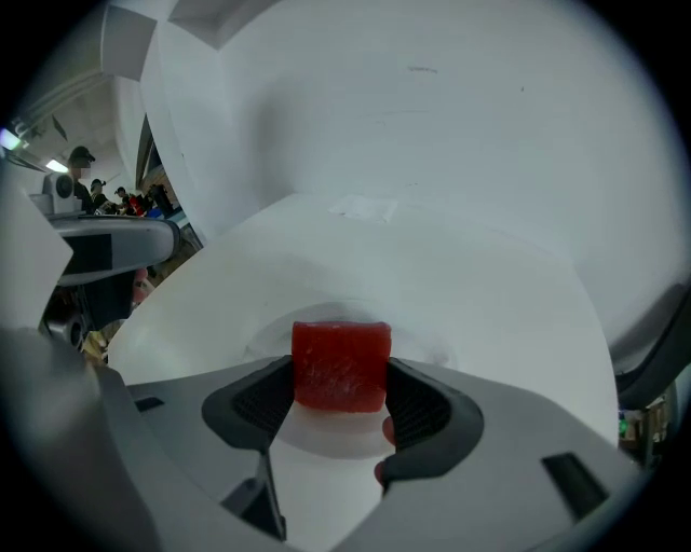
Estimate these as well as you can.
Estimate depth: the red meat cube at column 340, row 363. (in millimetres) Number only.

99

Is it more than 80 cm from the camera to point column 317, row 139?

no

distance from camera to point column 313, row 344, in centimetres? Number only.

10.2

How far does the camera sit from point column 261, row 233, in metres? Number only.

0.300

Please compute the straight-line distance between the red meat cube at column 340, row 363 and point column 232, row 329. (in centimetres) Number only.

14.7

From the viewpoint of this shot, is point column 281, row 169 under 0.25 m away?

no

